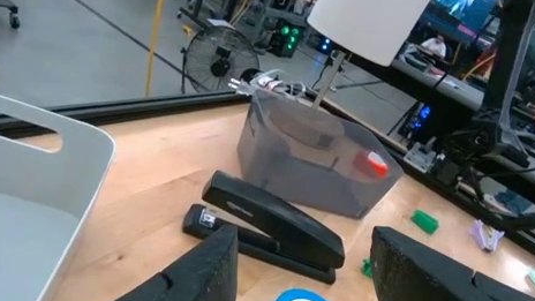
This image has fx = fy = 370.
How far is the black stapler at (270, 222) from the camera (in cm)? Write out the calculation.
True size ≈ 5.9 cm
Edges: (256, 258), (281, 199)
Apparent size = √((281 - 256)² + (258 - 199)²) = 64 px
Depth = focal length · true size / apparent size = 370 · 5.9 / 64 = 34.1 cm
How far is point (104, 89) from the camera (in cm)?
248.6
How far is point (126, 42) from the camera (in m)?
3.39
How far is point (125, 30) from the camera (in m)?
3.50
